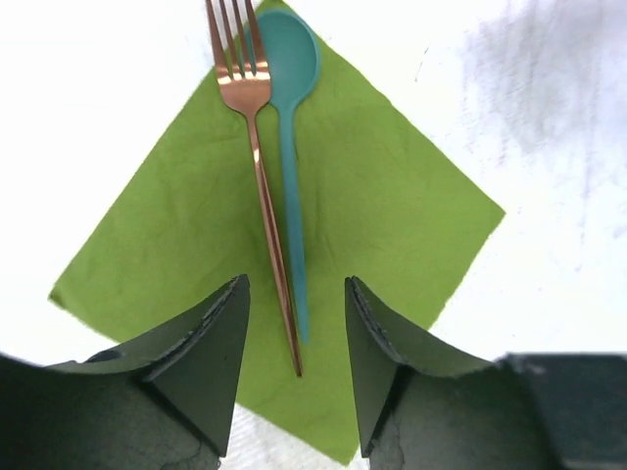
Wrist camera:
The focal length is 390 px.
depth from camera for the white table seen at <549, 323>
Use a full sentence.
Seen from the camera, the white table seen at <549, 323> lies at a depth of 29.3 centimetres.

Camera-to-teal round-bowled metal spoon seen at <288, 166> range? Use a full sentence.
Relative to the camera, the teal round-bowled metal spoon seen at <288, 166> sits at a depth of 21.2 centimetres.

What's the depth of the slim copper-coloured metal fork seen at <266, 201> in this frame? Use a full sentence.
The slim copper-coloured metal fork seen at <266, 201> is at a depth of 21.2 centimetres.

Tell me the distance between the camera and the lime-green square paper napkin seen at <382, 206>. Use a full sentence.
The depth of the lime-green square paper napkin seen at <382, 206> is 23.8 centimetres.

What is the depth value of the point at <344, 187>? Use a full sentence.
The camera is separated from the point at <344, 187> by 22.9 centimetres.

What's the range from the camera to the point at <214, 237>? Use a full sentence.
The camera is separated from the point at <214, 237> by 21.3 centimetres.

